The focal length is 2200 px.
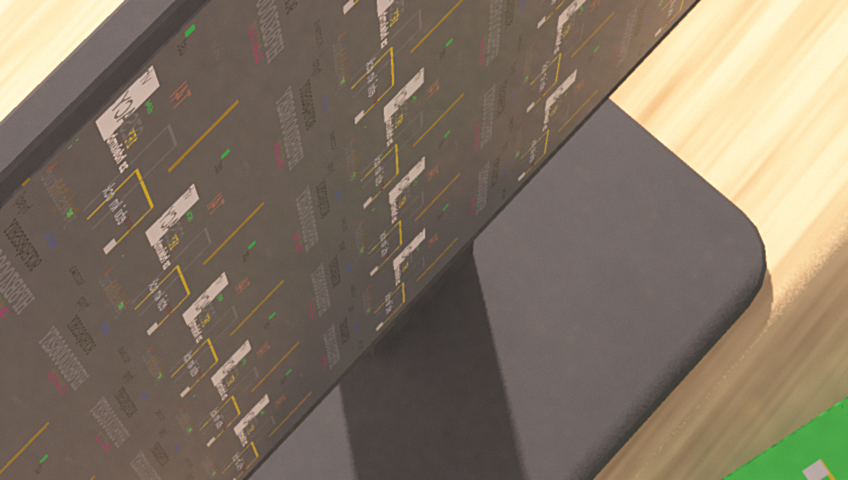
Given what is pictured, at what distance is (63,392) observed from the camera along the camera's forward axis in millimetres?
494

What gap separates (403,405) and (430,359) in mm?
20

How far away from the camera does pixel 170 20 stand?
388mm

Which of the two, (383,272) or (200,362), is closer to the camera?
(200,362)

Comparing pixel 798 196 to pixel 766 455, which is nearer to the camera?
pixel 766 455

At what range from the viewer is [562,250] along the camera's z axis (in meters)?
0.84

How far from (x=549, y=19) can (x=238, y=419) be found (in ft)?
0.50

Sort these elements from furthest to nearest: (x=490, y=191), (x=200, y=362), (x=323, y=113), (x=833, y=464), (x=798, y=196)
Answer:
(x=798, y=196) > (x=833, y=464) > (x=490, y=191) > (x=200, y=362) > (x=323, y=113)

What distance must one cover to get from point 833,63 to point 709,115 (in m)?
0.05

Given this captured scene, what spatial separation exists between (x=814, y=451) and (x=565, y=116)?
0.16 meters

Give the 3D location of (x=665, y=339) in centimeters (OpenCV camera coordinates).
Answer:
(9.1, 3.7, 82.8)

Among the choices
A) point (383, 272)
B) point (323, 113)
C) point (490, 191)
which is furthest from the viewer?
point (490, 191)

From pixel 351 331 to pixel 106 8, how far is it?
0.769 feet

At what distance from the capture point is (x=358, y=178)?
57.2 cm

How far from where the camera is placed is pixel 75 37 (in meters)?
0.87

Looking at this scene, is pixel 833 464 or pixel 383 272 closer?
pixel 383 272

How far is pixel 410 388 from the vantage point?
823mm

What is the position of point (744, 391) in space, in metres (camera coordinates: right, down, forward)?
(0.121, 0.057, 0.832)

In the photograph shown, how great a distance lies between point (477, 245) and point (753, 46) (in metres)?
0.14

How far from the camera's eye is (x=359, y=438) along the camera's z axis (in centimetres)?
81.8

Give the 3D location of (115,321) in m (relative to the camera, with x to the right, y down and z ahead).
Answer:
(-0.068, 0.018, 0.488)

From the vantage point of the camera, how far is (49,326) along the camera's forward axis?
0.45 meters

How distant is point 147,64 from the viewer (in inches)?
15.44
